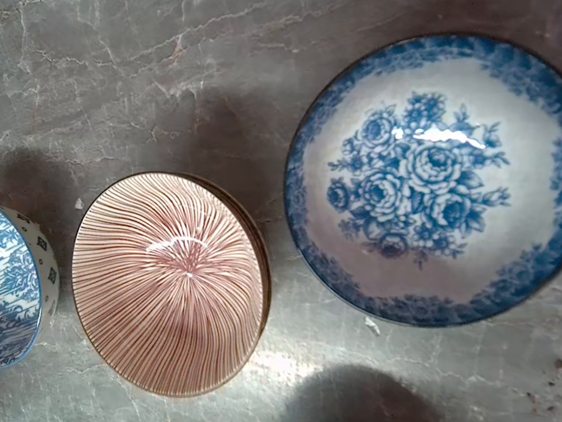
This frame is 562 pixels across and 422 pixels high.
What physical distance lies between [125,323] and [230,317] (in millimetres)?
65

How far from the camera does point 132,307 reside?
0.244m

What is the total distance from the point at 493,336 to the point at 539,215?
3.00 inches

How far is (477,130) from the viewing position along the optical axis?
0.238 metres

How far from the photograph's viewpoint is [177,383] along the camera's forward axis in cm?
21.4

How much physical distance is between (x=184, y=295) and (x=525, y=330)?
0.609 feet

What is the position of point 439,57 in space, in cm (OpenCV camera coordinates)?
(6.5, -6.2, 21.0)

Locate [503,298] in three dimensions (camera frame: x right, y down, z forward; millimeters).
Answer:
(90, 36, 206)

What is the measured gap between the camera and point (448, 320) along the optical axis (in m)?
0.207

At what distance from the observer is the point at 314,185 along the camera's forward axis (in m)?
0.237

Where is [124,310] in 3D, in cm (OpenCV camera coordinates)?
(-9.8, 5.8, 23.9)

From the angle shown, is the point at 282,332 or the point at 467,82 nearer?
the point at 467,82

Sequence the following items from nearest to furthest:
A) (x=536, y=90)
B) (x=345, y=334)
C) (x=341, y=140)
(x=536, y=90), (x=341, y=140), (x=345, y=334)

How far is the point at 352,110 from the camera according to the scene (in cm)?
23.2

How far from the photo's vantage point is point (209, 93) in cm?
27.1

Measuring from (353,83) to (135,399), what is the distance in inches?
10.13

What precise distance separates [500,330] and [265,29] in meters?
0.207

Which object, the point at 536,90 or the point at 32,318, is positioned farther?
the point at 32,318

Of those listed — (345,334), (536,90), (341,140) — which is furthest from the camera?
(345,334)

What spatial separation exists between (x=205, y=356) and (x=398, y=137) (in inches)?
6.05

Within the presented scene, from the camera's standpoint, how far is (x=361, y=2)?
25.5 cm

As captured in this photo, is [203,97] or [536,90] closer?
[536,90]

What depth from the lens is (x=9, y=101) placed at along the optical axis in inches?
11.69
